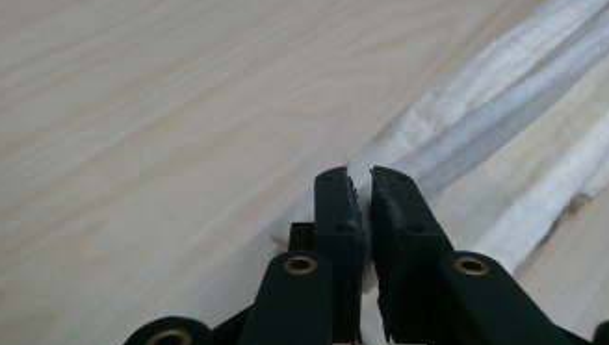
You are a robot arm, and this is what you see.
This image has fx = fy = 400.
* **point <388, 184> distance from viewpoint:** 10.0 cm
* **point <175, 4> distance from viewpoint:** 24.3 cm
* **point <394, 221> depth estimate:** 8.2 cm
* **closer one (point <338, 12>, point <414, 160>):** point <414, 160>
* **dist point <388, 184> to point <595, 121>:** 14.7 cm
